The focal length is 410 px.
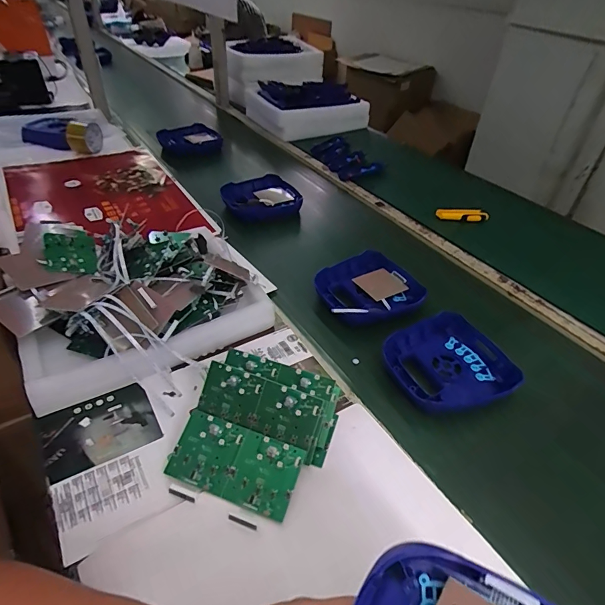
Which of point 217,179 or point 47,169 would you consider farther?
point 217,179

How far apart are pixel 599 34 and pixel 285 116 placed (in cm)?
140.3

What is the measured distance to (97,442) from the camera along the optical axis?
500mm

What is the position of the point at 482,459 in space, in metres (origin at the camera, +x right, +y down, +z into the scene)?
(0.245, 0.213, 0.553)

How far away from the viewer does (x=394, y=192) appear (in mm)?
1072

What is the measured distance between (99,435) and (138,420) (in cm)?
4.7

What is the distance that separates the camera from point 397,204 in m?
1.020

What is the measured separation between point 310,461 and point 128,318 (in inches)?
11.93

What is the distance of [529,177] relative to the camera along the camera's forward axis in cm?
200.2

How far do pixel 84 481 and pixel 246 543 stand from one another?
198mm

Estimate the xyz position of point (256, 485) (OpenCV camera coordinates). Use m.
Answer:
(-0.052, 0.207, 0.459)

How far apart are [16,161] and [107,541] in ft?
3.677

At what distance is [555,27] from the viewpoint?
5.675 feet

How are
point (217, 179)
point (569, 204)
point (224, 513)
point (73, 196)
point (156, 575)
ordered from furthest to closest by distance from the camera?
point (569, 204) > point (217, 179) > point (73, 196) > point (224, 513) > point (156, 575)

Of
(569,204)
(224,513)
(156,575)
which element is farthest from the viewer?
(569,204)

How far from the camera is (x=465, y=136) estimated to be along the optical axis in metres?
2.231

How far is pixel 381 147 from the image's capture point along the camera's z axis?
1.331 meters

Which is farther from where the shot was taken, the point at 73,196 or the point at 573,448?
the point at 73,196

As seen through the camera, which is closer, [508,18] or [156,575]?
[156,575]

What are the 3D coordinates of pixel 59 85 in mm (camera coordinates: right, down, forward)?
(-1011, -900, 1688)

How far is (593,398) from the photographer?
21.96 inches

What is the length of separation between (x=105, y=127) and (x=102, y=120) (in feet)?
0.071

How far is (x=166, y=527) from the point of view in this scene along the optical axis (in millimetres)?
428
